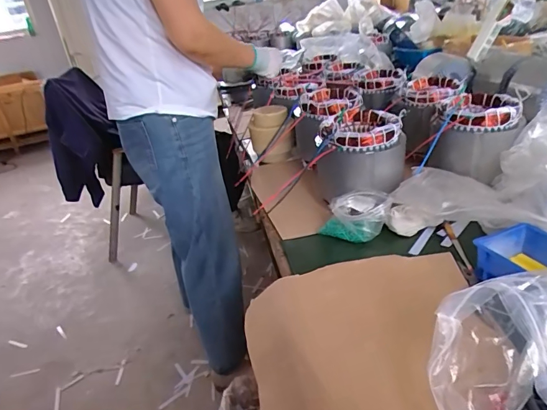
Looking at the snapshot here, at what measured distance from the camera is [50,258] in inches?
92.24

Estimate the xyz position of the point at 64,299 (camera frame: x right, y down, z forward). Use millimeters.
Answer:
(-1047, 475, 2019)

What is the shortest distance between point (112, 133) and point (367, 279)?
175.7 centimetres

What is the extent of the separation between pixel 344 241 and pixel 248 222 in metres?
1.646

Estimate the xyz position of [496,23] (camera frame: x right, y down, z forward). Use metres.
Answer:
(0.677, -0.551, 1.232)

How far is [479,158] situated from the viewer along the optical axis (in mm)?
753

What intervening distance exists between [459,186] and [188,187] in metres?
0.601

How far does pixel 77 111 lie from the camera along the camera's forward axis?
6.167 ft

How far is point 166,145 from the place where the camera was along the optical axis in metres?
0.986

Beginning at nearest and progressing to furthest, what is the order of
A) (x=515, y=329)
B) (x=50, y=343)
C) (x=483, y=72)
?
(x=515, y=329) < (x=483, y=72) < (x=50, y=343)

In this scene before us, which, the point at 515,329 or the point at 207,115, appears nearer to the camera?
the point at 515,329

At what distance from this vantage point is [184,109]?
3.191 feet

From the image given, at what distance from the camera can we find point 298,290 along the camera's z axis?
60.0 cm

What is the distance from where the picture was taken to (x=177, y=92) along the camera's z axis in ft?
3.122

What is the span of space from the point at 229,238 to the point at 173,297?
912mm

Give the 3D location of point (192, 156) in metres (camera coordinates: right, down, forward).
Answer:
(-0.203, -0.122, 1.010)

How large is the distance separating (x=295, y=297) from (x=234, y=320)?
63.6cm

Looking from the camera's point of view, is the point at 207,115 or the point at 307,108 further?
the point at 207,115

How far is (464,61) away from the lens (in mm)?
1284

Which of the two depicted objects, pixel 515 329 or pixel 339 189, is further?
pixel 339 189

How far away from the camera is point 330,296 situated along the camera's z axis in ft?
1.913

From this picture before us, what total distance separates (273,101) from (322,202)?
428mm

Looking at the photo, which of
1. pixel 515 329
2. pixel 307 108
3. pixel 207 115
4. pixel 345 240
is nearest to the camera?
pixel 515 329
